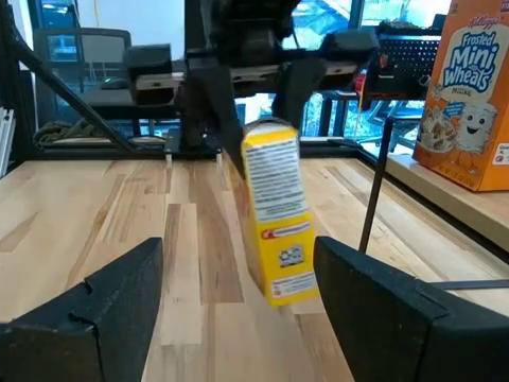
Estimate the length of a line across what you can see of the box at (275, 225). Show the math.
True size ≈ 13.0 cm
Endpoints: (257, 122), (290, 302)
Size in the image = √((290 − 257)² + (302 − 122)²) = 183 px
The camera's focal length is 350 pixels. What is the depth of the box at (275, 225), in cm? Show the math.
Distance = focal length × true size / size in the image = 350 × 13.0 / 183 = 24.9 cm
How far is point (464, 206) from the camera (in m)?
0.213
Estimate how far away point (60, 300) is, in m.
0.066
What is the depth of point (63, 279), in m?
0.372
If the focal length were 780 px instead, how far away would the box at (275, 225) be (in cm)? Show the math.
Distance = focal length × true size / size in the image = 780 × 13.0 / 183 = 55.4 cm
